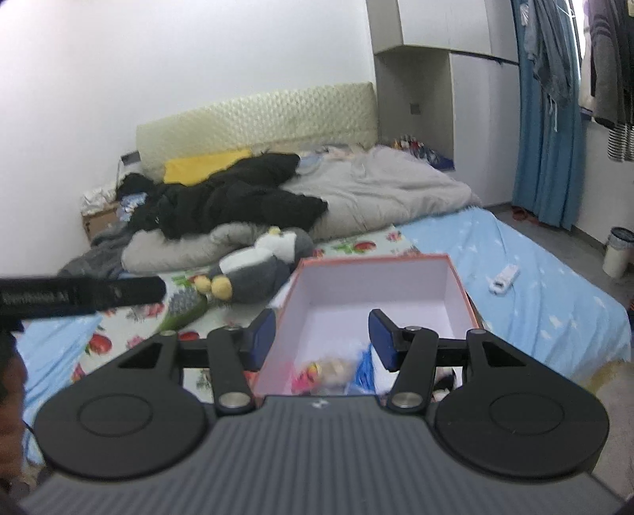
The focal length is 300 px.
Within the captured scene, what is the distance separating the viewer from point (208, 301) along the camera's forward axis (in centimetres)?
69.8

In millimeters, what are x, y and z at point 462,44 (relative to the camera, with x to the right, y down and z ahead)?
(952, -1367, 1464)

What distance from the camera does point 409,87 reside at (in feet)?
6.564

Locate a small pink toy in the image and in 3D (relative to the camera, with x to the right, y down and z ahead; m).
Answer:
(313, 374), at (-0.011, 0.184, 0.397)

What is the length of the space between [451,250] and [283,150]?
1583 millimetres

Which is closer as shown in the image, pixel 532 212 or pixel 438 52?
pixel 438 52

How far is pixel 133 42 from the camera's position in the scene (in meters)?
1.484

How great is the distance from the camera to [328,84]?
195.5 centimetres

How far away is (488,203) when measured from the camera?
2099 mm

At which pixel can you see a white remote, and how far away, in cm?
(503,279), 59.5 cm

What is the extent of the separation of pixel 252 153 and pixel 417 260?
1700mm

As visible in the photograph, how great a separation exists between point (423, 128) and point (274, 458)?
244.7 cm

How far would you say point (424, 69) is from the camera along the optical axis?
1.843 metres

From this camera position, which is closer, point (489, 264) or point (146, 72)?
point (489, 264)

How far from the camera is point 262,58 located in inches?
70.58

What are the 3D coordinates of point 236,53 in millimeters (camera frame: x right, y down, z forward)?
(-619, -1409, 1742)

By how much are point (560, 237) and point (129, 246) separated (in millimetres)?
2656

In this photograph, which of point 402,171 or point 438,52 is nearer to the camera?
point 402,171

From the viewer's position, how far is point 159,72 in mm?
1668
